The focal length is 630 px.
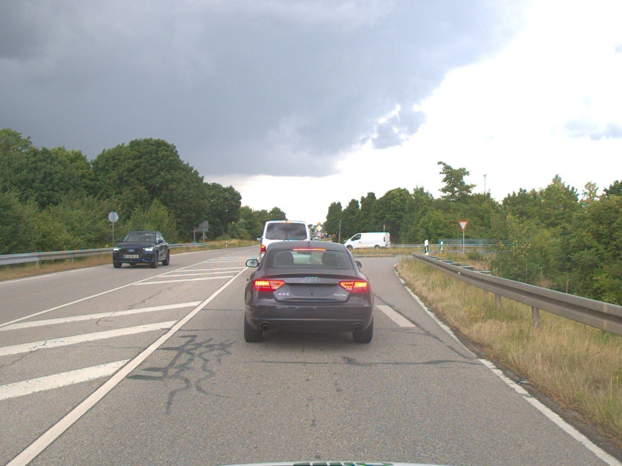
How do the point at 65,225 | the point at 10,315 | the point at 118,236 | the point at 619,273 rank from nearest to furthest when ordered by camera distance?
the point at 10,315
the point at 619,273
the point at 65,225
the point at 118,236

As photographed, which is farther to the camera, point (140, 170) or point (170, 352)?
point (140, 170)

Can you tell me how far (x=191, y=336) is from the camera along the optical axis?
366 inches

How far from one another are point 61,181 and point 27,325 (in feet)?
185

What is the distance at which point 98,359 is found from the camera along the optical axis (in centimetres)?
764

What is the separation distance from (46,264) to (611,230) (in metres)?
24.4

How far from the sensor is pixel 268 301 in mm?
8032

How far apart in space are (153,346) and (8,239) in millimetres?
19274

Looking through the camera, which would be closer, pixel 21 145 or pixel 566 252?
pixel 566 252

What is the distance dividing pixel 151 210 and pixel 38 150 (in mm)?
15201

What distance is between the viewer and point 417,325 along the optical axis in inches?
424

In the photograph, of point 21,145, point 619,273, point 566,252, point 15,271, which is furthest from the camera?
point 21,145

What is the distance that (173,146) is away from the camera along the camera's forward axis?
240ft

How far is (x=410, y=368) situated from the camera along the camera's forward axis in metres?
7.24

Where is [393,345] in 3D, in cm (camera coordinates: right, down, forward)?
(115, 150, 881)

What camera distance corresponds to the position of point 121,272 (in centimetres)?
2454

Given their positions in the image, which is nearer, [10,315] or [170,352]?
[170,352]

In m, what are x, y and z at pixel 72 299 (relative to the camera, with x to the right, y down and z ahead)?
(-5.41, 1.45, 14.20)

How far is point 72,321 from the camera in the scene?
1077cm

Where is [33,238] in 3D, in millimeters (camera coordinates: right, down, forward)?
(-11866, 210, 26783)

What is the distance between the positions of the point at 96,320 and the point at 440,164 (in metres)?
68.6

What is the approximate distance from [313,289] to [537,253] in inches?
1258

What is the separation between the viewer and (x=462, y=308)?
11494mm
